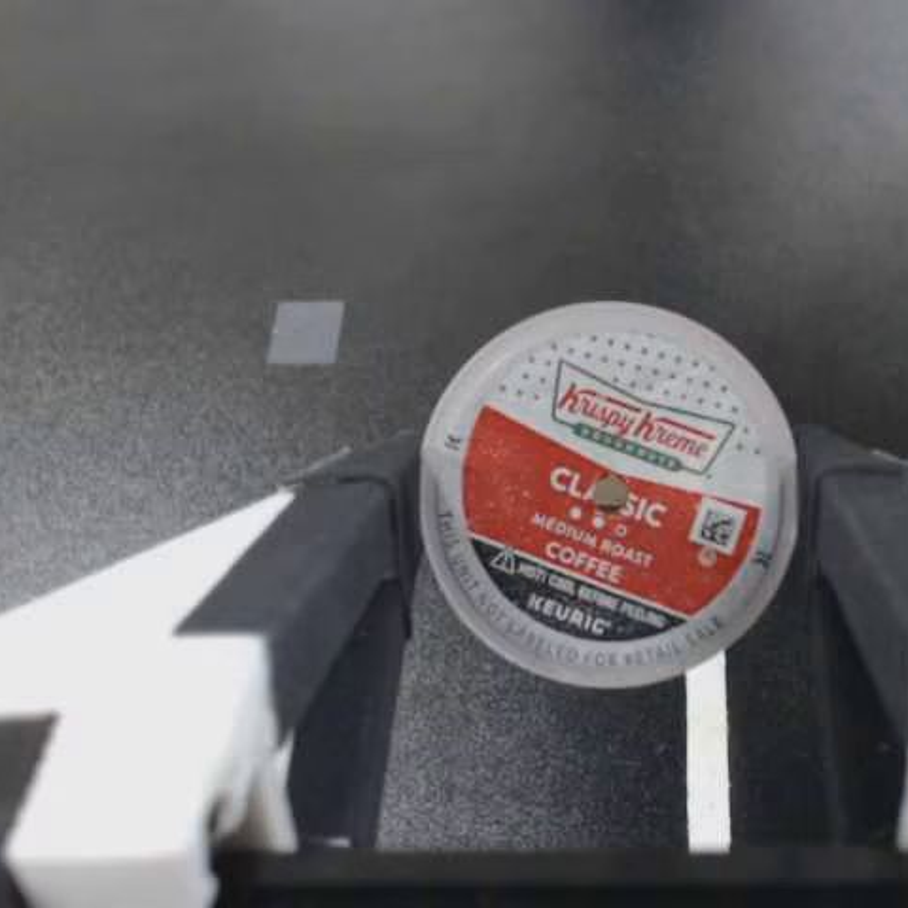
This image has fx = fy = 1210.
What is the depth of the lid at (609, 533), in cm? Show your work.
Real size ≈ 3.8 cm
Edges: (609, 303), (609, 685)
Size in the image = 685 - 303 = 382 px
Depth = focal length · real size / size in the image = 1210 · 3.8 / 382 = 12.0 cm
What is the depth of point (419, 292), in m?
0.334
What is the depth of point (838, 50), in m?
0.381
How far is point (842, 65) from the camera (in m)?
0.377
